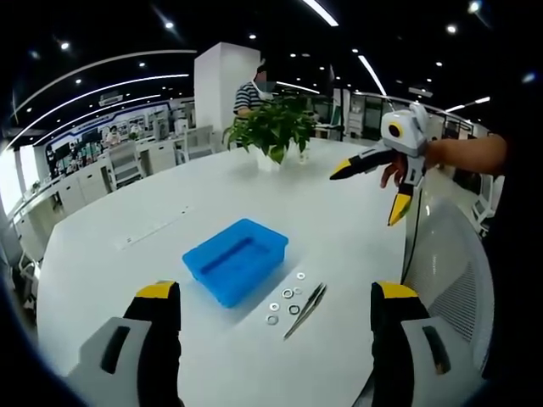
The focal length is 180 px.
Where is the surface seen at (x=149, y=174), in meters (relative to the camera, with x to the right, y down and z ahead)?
(-1.887, -0.450, 2.190)

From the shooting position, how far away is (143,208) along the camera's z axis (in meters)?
0.53

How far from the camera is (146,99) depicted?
393.7 centimetres

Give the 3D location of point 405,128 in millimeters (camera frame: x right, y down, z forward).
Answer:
(194, -113, 198)

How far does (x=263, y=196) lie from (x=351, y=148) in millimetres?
1163

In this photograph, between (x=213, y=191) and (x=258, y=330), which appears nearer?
(x=258, y=330)

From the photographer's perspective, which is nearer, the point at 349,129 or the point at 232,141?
the point at 232,141

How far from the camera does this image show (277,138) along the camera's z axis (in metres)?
0.69

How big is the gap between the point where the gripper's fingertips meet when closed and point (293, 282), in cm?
20.6

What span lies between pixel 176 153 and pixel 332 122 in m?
2.22

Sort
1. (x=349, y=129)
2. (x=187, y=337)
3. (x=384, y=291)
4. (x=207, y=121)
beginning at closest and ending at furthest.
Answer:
(x=384, y=291) < (x=187, y=337) < (x=207, y=121) < (x=349, y=129)

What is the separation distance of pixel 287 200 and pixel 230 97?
3104 millimetres

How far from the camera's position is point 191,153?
2.32m

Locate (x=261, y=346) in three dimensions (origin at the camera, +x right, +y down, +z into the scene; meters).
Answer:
(-0.019, 0.202, 0.195)

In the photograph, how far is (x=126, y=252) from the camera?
335 millimetres

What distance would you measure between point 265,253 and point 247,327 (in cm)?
16.7

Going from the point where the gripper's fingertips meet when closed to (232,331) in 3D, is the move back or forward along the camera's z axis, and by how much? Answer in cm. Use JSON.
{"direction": "forward", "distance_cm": 9.8}

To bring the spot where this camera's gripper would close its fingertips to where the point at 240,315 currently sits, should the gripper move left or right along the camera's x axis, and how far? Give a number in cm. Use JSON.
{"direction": "left", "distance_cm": 5.9}

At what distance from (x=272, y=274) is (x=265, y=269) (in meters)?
0.03

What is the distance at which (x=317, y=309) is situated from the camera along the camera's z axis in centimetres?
25.0

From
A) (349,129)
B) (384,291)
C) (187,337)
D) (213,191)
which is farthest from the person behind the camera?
(349,129)

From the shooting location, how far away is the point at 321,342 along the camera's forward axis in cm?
19.7

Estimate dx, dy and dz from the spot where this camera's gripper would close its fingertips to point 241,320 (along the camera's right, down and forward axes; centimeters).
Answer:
(-5.6, 12.3, 11.7)

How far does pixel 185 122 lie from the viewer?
115.97 inches

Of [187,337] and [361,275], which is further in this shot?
[361,275]

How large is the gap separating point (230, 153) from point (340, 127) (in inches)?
52.86

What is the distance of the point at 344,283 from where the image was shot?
0.956 feet
